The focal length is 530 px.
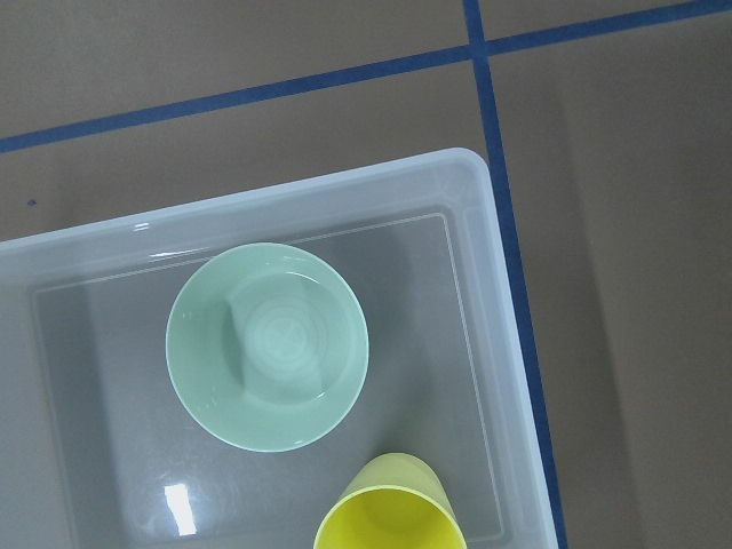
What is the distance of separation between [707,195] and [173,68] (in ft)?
1.158

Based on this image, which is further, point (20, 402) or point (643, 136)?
point (20, 402)

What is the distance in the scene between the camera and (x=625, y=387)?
0.330 meters

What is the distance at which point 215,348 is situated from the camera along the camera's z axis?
1.146 feet

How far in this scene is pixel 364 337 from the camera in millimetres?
321

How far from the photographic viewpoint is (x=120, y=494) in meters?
0.360

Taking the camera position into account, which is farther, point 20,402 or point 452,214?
point 20,402

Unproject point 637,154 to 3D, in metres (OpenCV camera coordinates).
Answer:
(0.168, -0.076, 0.330)

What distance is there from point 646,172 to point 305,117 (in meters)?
0.218

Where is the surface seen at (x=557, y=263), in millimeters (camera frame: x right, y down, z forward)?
(120, -9, 334)

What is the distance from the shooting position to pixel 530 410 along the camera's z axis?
0.236 meters

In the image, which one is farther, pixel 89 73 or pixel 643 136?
pixel 89 73

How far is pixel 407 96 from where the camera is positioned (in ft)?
1.126

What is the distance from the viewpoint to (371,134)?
0.346 metres

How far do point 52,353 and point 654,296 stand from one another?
1.307 ft

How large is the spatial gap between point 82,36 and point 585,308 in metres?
0.381

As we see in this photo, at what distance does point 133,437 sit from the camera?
1.179 feet

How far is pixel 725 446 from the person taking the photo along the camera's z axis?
324mm

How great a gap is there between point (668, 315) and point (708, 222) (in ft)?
0.203

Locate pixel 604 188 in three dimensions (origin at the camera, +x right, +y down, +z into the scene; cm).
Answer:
(14.8, -5.6, 33.1)

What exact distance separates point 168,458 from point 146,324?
9.1cm
